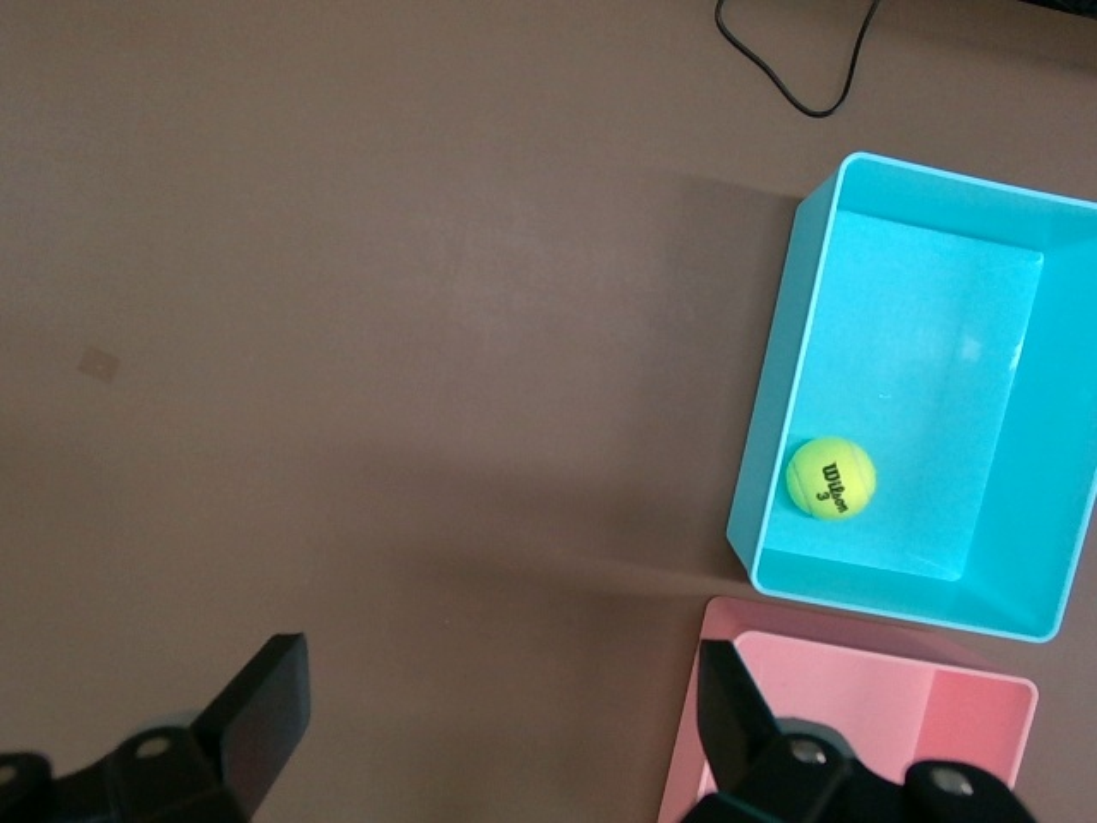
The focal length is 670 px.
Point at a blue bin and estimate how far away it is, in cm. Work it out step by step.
Pixel: (770, 465)
Edge pixels: (888, 616), (983, 181)
Span in pixels = √((983 - 888)² + (616 - 181)²) = 445 px
True span ≈ 32.0 cm
Distance from the camera = focal length × true span / span in pixels = 670 × 32.0 / 445 = 48.2 cm
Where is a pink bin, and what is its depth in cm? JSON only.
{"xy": [686, 755], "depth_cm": 55.3}
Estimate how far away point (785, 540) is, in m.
0.58
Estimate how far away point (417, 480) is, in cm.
56.7
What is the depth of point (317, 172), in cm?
54.2
